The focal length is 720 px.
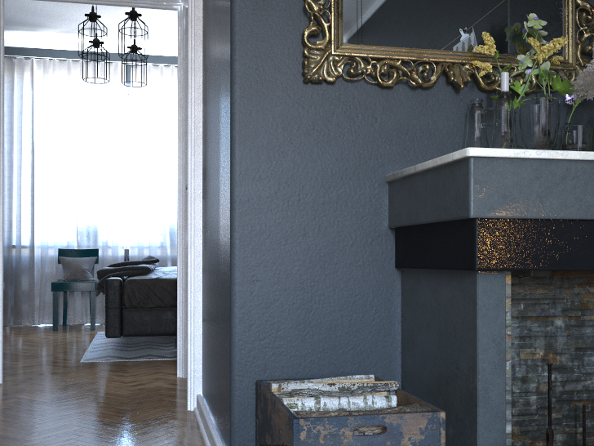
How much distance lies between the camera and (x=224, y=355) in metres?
2.40

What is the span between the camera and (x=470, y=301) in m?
1.86

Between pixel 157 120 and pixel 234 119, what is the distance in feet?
19.0

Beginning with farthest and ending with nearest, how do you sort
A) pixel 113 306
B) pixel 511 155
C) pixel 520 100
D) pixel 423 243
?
pixel 113 306 → pixel 520 100 → pixel 423 243 → pixel 511 155

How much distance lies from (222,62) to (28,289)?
5714mm

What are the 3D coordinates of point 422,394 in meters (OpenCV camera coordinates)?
(0.38, 0.52, 2.17)

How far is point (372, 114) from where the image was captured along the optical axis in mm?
2366

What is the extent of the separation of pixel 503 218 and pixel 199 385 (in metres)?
1.93

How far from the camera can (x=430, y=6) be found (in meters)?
2.40

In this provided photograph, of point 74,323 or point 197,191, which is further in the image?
point 74,323

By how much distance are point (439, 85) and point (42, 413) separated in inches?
88.2

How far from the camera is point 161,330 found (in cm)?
500

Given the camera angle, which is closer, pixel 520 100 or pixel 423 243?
pixel 423 243

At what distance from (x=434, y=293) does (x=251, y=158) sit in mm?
703

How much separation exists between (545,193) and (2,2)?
3452 millimetres

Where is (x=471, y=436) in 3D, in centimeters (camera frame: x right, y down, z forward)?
(45, 55, 184)

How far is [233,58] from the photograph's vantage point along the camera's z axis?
228cm

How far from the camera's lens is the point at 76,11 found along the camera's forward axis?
6.84 m

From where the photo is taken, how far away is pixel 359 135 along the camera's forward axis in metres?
2.35

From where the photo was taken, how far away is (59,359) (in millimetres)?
4963

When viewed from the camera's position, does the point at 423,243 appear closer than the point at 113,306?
Yes

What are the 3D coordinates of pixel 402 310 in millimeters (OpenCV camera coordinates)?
(344, 285, 2341)

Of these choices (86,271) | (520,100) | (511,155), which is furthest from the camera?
(86,271)
